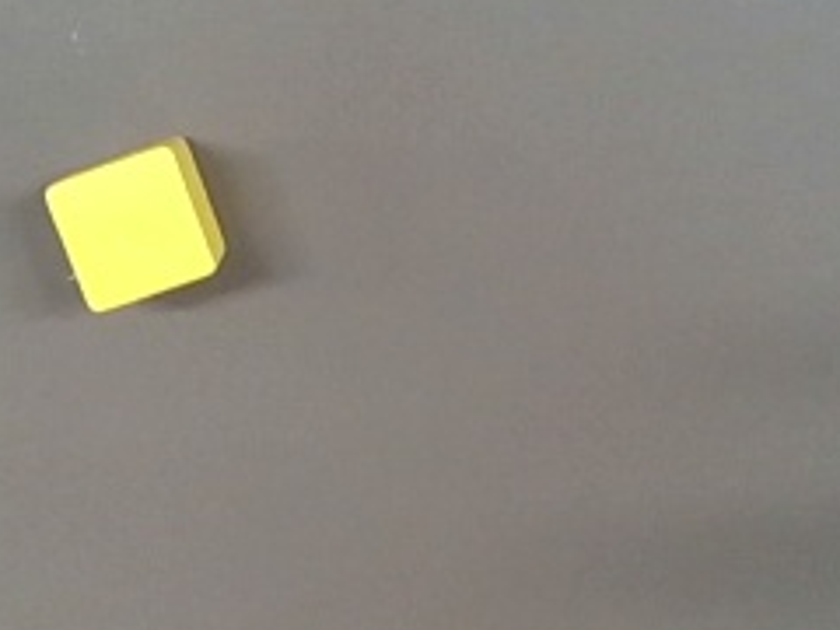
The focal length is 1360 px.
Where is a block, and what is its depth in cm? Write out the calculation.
Position in the image: (134, 225)
Edges: (65, 255), (216, 201)
Span in the image = sqrt((216 - 65)^2 + (255 - 201)^2) = 160 px
True span: about 5.8 cm
Distance = focal length * true span / span in the image = 1360 * 5.8 / 160 = 49.3 cm
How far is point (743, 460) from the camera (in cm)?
55.5
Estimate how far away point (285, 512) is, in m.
0.57
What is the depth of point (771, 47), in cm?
51.1
